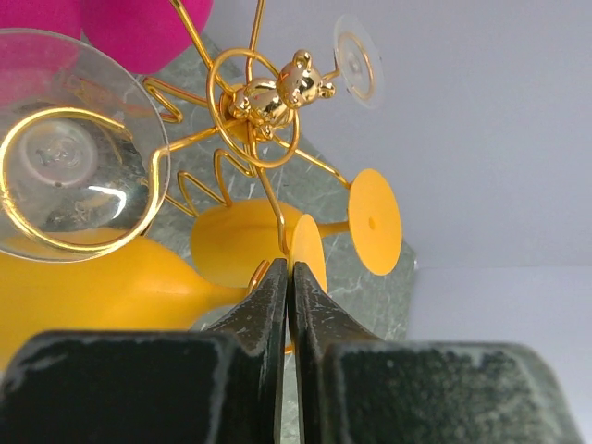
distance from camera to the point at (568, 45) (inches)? 16.3 inches
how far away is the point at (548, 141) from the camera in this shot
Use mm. 542 millimeters
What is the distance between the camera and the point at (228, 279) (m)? 0.311 meters
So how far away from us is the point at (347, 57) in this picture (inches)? 10.0 inches
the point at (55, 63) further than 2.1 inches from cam Yep
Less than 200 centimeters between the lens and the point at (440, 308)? Yep
